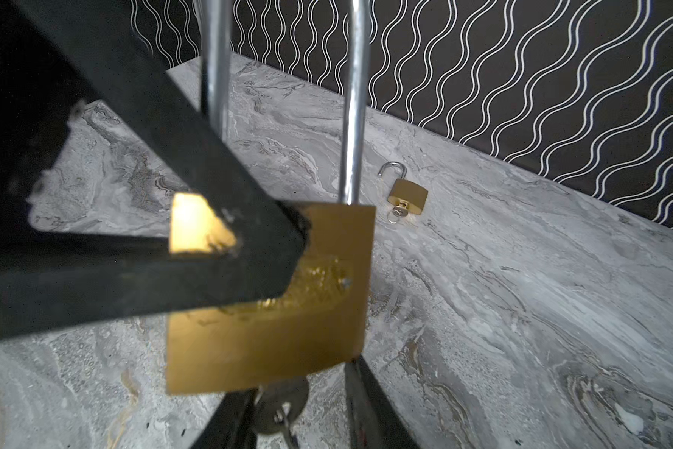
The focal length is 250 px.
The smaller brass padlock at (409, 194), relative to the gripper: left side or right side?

Right.

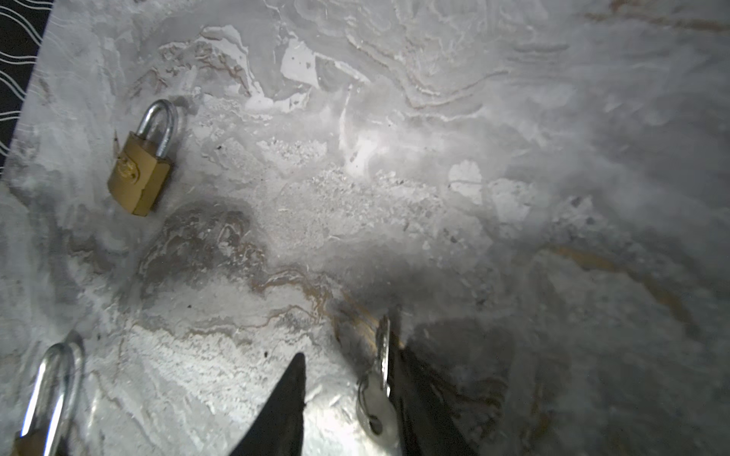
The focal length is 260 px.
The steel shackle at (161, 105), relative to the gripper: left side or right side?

Left.

